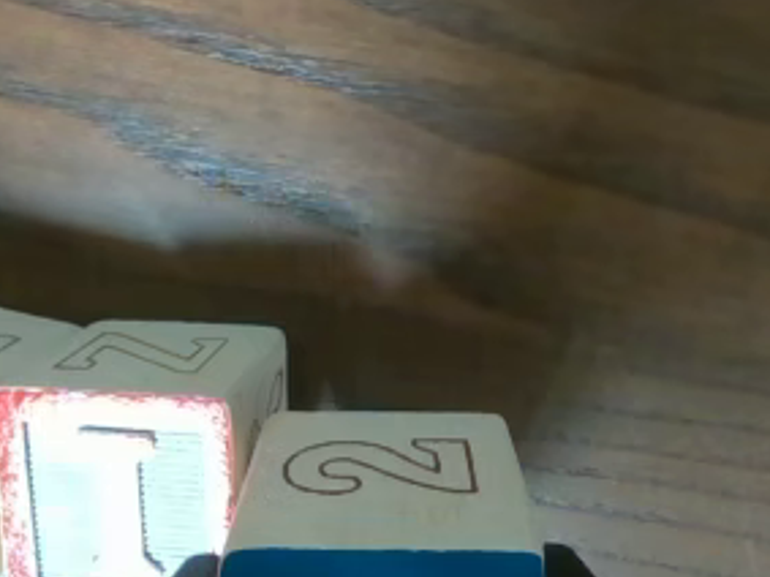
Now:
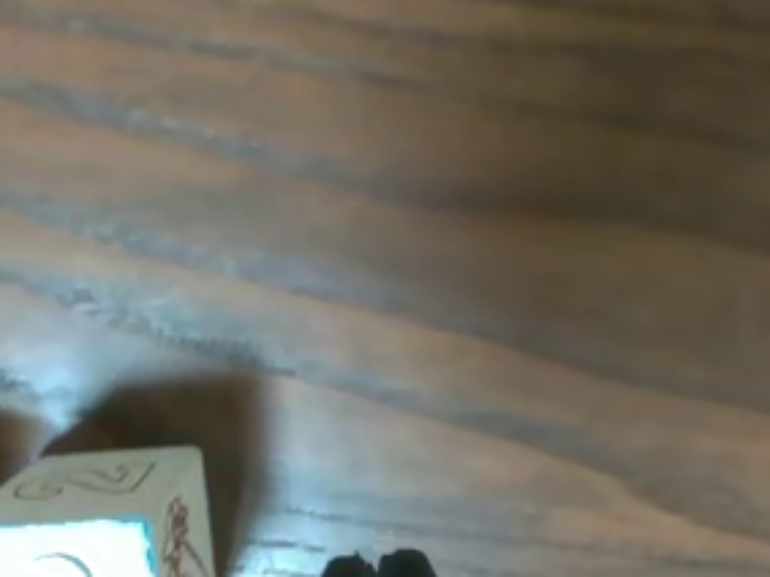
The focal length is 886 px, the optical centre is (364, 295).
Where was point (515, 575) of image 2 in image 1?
out of view
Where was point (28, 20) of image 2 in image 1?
out of view
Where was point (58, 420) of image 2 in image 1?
[380, 259]
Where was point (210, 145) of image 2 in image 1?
out of view
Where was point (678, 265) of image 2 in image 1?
out of view
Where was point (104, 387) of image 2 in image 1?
[441, 220]
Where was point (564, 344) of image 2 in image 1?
out of view
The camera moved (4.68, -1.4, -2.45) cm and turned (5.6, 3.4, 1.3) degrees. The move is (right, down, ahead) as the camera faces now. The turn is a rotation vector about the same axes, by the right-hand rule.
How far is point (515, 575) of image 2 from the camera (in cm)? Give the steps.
In image 1: out of view, so can't triangulate
Depth by eye: about 14.8 cm
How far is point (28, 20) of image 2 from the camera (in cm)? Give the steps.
In image 1: out of view, so can't triangulate
Depth by eye: about 14.0 cm
